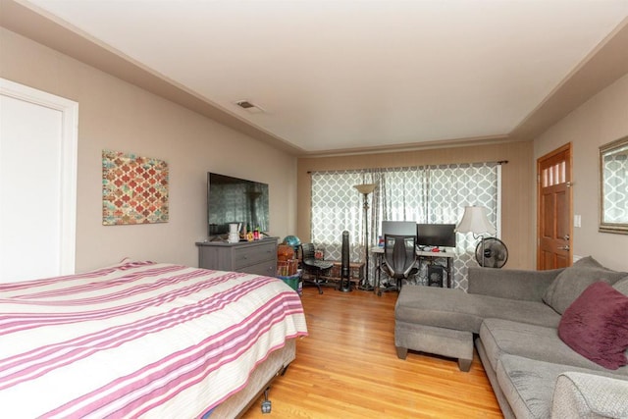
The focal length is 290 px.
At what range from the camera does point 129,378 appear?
3.15ft

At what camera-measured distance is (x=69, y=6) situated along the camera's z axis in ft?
5.57

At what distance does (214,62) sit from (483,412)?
3.17 meters

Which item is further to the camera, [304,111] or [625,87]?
[304,111]

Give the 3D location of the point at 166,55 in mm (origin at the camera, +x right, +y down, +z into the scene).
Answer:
(-1140, -1189, 2209)

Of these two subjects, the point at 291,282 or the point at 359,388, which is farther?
the point at 291,282

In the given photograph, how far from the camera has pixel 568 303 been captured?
2168 mm

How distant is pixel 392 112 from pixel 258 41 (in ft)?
6.14

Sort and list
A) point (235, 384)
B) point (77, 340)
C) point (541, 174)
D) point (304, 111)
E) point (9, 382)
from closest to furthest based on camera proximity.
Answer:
point (9, 382), point (77, 340), point (235, 384), point (304, 111), point (541, 174)

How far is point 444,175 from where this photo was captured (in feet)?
15.6

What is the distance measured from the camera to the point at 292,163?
5719 mm

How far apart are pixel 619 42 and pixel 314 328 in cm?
341

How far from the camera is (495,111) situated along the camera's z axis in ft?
10.8

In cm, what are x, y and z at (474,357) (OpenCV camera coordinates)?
(146, 135, 261)

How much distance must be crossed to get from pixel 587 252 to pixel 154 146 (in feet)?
14.2

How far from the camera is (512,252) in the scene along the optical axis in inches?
173

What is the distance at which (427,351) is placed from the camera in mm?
2473

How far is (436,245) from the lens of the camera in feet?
14.9

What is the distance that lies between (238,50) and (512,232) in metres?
4.54

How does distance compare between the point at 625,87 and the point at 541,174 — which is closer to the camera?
the point at 625,87

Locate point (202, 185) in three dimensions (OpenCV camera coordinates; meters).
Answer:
(-1.32, -0.28, 3.39)

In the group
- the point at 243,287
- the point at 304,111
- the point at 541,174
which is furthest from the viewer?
the point at 541,174

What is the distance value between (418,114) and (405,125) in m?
0.39
